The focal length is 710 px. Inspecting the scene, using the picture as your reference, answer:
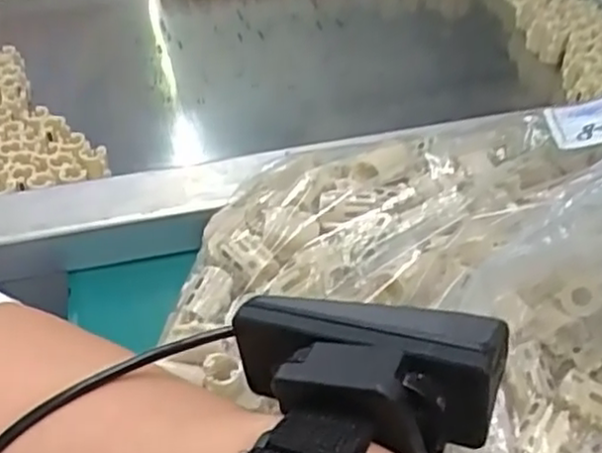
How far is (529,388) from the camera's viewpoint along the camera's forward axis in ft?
0.841

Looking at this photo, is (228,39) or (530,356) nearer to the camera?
(530,356)

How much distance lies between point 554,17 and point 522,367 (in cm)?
30.1

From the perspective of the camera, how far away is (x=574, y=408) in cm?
24.4

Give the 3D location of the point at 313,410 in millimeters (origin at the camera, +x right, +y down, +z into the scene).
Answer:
(3, 46, 174)

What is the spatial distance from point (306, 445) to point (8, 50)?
0.394m

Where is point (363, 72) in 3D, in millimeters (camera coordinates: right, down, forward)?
(39, -97, 481)

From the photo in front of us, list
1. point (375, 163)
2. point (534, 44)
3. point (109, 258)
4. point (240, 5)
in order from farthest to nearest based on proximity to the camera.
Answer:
point (240, 5), point (534, 44), point (109, 258), point (375, 163)

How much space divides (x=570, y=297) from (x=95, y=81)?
347 mm

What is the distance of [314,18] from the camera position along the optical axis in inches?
21.34

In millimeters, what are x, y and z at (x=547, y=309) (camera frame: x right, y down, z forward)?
(86, 30, 262)

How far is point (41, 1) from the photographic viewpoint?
603 millimetres

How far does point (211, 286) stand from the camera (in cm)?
26.1

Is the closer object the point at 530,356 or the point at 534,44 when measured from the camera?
the point at 530,356

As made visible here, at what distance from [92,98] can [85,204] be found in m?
0.181

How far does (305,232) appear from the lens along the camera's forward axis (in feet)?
0.858

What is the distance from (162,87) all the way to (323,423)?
13.37 inches

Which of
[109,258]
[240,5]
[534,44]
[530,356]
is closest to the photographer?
[530,356]

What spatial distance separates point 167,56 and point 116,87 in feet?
0.145

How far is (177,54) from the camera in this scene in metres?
0.514

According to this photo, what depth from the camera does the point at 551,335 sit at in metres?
0.258

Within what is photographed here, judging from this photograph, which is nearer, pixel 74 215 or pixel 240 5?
pixel 74 215

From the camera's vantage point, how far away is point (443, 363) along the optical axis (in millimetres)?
175
